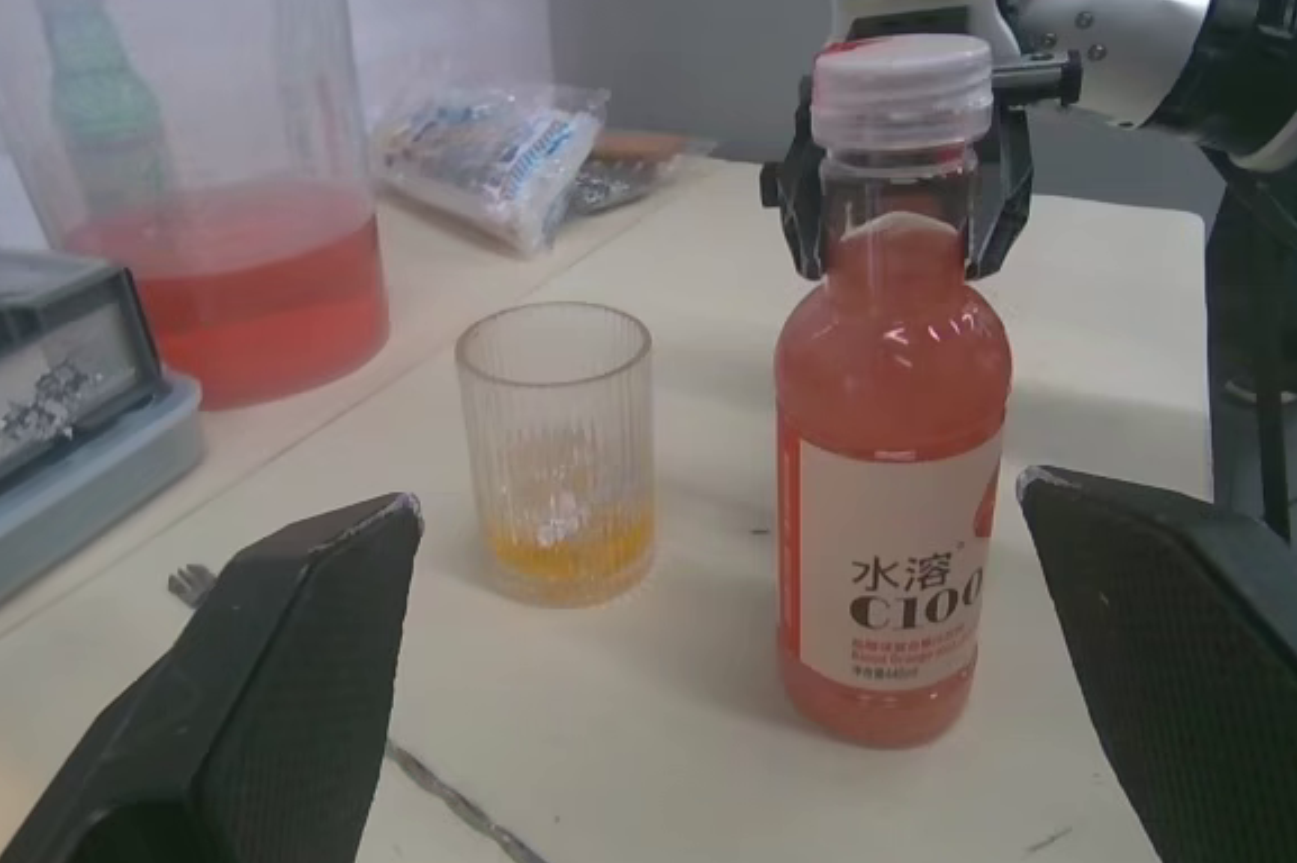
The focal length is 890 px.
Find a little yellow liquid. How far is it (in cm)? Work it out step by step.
Pixel: (556, 547)
Endpoints: (502, 570), (653, 546)
Apparent size = sqrt((653 - 502)^2 + (570 - 546)^2) = 153 px
True size: about 5.7 cm
Depth = focal length * true size / apparent size = 890 * 5.7 / 153 = 33.2 cm
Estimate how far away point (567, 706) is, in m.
0.287
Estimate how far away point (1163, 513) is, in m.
0.076
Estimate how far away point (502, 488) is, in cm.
30.6
